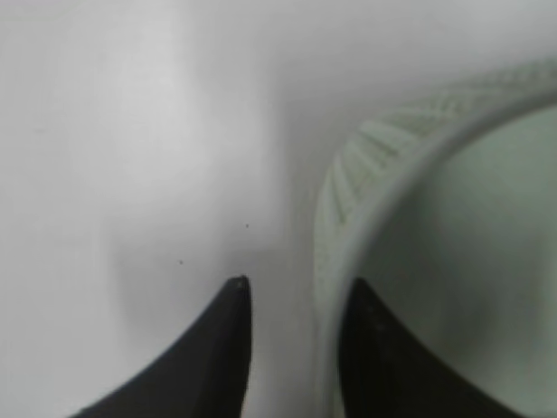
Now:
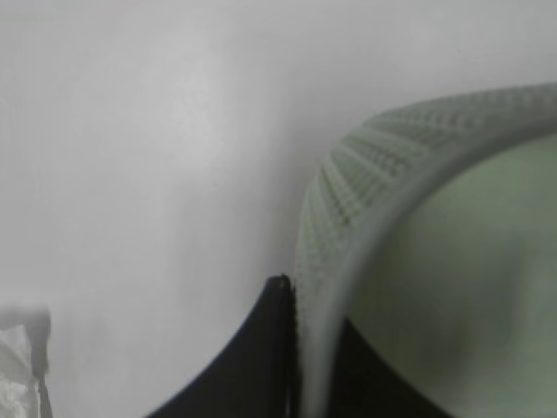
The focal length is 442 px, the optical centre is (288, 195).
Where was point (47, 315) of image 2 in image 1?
out of view
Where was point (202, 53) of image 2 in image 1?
out of view
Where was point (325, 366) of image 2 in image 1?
on the gripper
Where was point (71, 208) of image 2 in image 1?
out of view
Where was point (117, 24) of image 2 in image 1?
out of view
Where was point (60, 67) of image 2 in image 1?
out of view
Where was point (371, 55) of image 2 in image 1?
out of view
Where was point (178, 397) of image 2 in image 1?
on the gripper
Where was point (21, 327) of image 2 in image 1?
out of view
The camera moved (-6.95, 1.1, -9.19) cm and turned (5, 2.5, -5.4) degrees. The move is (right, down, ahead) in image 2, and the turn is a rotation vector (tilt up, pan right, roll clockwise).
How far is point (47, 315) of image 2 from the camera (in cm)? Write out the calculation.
In image 1: out of view, so can't triangulate
Depth by eye: about 23.6 cm
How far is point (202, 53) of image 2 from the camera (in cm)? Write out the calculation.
In image 1: out of view, so can't triangulate
Depth by eye: about 21.6 cm
